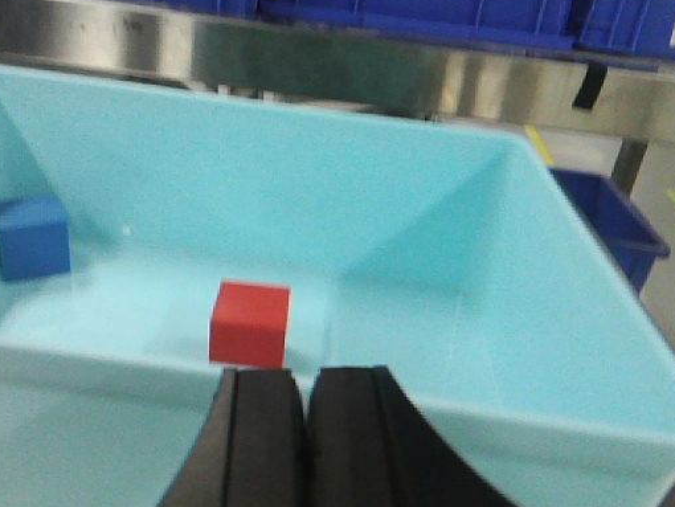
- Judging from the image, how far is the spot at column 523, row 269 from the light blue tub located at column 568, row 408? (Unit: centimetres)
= 8.1
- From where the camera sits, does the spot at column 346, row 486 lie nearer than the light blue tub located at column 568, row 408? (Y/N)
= Y
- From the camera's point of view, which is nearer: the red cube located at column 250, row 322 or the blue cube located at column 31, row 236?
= red cube
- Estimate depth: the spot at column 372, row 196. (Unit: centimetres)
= 39.2
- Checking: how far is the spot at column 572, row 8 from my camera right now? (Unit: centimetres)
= 75.3
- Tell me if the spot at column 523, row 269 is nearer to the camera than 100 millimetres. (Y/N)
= N
